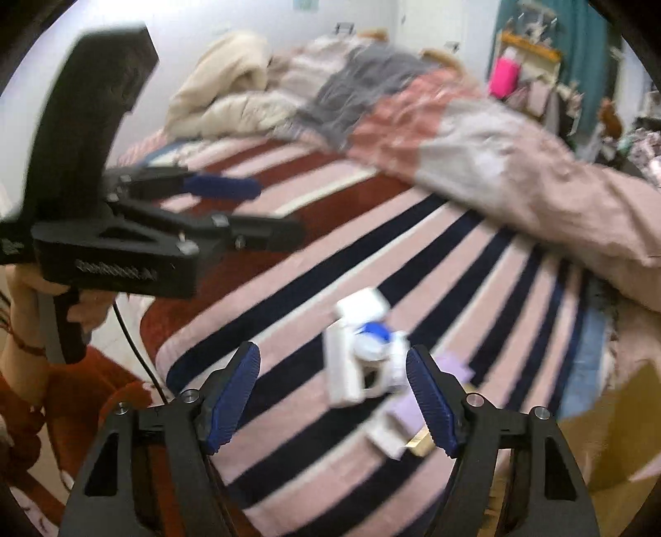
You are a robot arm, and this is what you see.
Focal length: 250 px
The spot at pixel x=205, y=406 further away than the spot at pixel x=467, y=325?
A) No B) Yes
A) No
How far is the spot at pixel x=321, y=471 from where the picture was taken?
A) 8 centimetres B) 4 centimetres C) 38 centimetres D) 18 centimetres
D) 18 centimetres
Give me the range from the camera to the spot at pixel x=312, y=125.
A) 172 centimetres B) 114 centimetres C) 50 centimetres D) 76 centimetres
C) 50 centimetres
